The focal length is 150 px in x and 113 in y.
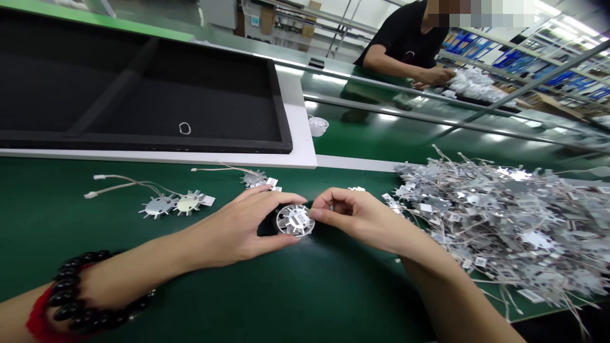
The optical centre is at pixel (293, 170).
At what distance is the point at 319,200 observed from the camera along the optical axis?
0.190 metres

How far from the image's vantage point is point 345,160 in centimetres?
30.8

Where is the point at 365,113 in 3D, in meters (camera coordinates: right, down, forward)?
(0.625, -0.649, 1.278)

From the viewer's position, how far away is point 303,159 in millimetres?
276

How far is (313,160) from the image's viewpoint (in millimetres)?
280

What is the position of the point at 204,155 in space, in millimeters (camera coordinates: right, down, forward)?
(-154, -34, 256)

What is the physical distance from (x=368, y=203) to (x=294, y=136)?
0.717 feet

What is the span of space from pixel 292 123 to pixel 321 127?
0.070 m

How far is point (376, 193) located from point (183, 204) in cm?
31.2

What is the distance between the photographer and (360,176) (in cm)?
30.3

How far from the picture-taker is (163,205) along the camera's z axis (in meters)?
0.188

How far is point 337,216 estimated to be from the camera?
0.556ft

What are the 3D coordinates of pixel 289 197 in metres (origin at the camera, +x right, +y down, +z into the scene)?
(-0.004, 0.039, 0.161)

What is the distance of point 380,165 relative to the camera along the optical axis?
32.9 centimetres

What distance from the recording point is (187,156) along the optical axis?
0.839ft
